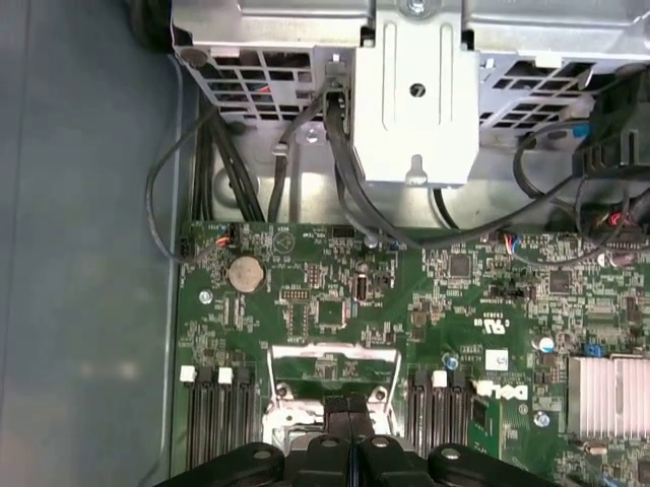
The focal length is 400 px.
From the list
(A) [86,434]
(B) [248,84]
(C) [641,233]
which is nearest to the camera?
(A) [86,434]

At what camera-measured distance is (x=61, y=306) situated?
133 mm

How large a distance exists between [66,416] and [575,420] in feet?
0.808

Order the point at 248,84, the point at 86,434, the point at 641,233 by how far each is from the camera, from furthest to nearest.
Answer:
the point at 641,233 > the point at 248,84 > the point at 86,434

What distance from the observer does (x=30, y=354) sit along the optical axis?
12.0cm

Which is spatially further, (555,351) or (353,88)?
(555,351)

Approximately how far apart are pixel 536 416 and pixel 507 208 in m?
0.122

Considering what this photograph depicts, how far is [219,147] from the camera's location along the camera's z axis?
24.4 centimetres

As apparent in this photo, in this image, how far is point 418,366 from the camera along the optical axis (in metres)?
0.230

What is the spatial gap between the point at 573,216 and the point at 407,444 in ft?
0.617

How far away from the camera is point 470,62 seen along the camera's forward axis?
15.5 cm

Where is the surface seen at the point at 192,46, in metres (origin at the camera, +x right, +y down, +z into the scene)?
(-0.052, -0.081, 0.161)

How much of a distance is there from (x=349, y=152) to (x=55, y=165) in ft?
0.343

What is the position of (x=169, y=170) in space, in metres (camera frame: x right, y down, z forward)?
(-0.084, -0.042, 0.218)

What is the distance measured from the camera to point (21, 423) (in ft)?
0.385

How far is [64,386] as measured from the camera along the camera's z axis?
0.136 m

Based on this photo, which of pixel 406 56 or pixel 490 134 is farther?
pixel 490 134

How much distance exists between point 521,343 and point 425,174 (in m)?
0.136

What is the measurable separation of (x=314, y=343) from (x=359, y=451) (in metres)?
0.123

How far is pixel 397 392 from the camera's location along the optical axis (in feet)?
0.751

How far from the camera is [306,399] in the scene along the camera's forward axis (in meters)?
0.229

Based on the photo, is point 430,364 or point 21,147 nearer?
point 21,147

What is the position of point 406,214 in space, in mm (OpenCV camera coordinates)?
(52, -20, 248)
